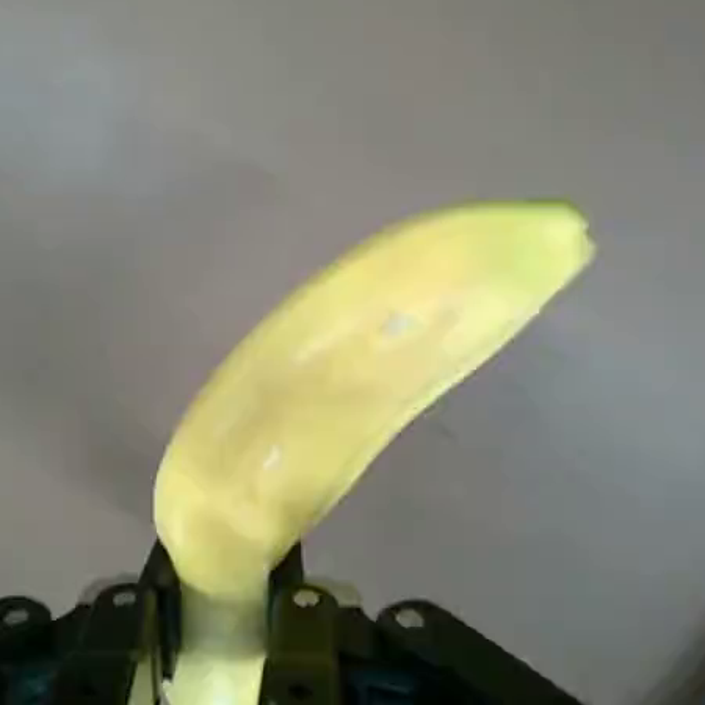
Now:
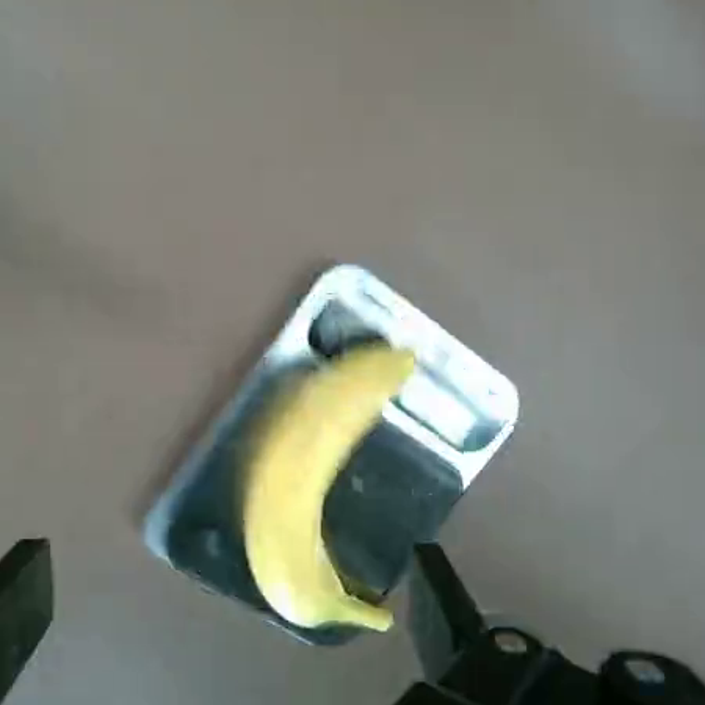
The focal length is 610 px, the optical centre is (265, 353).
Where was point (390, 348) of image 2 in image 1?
out of view
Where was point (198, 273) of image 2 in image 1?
[563, 589]
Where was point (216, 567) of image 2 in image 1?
out of view
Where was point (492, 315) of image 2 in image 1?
out of view
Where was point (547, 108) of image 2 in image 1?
out of view
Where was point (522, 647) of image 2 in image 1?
on the gripper
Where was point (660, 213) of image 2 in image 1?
out of view
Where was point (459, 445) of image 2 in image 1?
out of view
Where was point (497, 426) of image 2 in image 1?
out of view
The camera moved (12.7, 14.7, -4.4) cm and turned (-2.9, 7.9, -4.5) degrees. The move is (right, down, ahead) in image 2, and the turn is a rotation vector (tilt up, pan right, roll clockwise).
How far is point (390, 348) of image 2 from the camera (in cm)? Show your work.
Same point in image 1: out of view, so can't triangulate
Depth by eye ≈ 34.6 cm
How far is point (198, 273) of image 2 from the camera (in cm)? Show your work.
Same point in image 1: (563, 589)
Lens distortion: small
Corrected for the turn = (563, 589) rotated by (2.9, -7.9, 4.5) degrees = (444, 561)
Shift in y = 561 - 273 = 288 px
Pixels from centre = 561 - 353 = 208 px
Depth = (focal length * move down - pixels from centre * move ahead) / shift = (610 * 14.7 - 208 * (-4.4)) / 288 = (8967 - (-915.2)) / 288 = 9882.2 / 288 = 34.3 cm
